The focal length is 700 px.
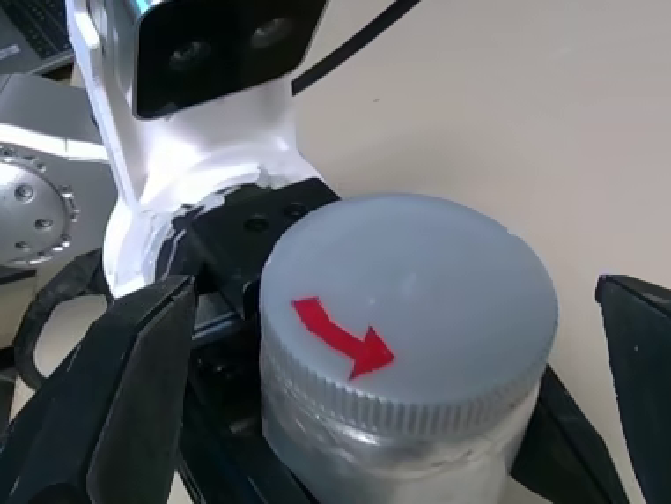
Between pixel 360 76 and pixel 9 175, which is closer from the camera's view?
pixel 9 175

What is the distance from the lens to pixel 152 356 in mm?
102

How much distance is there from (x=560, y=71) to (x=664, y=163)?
0.456 ft

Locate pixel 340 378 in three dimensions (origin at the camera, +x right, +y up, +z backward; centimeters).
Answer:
(0.1, -2.0, -10.9)

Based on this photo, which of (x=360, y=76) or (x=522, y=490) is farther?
(x=360, y=76)

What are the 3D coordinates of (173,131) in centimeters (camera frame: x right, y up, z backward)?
(-4.3, 3.2, -18.5)

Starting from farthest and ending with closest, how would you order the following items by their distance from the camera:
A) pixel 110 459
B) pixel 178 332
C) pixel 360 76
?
pixel 360 76 > pixel 178 332 > pixel 110 459

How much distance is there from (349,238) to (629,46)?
478 mm

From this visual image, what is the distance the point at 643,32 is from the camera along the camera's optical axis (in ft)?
1.770

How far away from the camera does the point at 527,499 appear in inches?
10.40

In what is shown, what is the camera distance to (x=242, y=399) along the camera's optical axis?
15.5 cm

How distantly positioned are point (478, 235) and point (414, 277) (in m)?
0.017

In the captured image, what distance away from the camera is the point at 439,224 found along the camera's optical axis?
13.2 centimetres

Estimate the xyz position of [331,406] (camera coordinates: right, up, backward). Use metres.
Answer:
(-0.001, -0.025, -0.111)

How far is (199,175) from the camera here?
7.71 inches

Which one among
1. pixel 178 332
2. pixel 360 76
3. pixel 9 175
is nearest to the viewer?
pixel 178 332

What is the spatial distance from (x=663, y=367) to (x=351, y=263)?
54mm

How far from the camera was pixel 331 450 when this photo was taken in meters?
0.119

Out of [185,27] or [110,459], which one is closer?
[110,459]

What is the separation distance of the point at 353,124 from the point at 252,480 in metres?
0.396

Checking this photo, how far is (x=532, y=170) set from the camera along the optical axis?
0.423m

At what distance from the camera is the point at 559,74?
510 mm

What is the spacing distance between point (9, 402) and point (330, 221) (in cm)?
122.3
